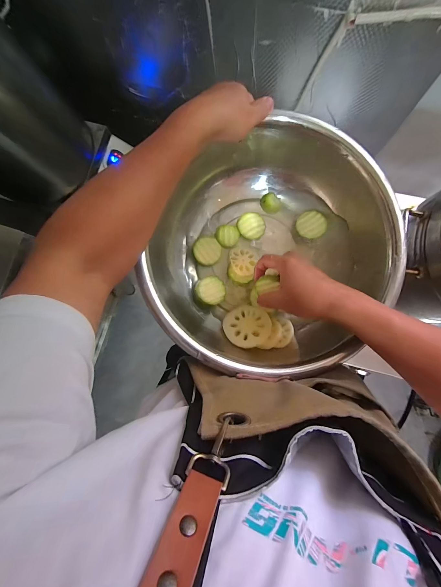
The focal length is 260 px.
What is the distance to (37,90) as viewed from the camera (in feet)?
2.47

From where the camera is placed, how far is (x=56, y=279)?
0.723ft

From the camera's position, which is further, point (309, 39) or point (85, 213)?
point (309, 39)

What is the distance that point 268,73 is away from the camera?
76.1 cm

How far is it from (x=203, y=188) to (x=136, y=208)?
18.3 cm

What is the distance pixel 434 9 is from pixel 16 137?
108.4 centimetres

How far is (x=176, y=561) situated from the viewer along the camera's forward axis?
0.12 m

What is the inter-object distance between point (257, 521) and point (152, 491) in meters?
0.06

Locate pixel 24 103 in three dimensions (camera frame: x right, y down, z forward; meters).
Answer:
(-0.559, -0.543, 0.729)

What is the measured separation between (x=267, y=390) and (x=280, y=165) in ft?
1.19

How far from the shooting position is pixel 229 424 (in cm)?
19.4

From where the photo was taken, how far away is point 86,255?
0.24 metres

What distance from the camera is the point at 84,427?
0.590 feet

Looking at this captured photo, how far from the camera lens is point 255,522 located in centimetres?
14.4

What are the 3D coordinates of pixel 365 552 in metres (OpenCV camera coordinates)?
(0.081, 0.145, 0.143)

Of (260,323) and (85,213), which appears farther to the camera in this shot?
(260,323)

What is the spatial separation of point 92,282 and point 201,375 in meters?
0.17

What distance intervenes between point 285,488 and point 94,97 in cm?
127.0

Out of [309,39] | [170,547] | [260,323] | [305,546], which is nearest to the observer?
[170,547]

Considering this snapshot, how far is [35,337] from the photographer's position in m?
0.18

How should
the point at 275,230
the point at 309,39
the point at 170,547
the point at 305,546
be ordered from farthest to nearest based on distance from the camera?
the point at 309,39
the point at 275,230
the point at 305,546
the point at 170,547

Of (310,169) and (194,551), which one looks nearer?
(194,551)

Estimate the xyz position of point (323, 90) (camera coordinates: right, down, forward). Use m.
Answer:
(0.326, -0.642, 0.808)
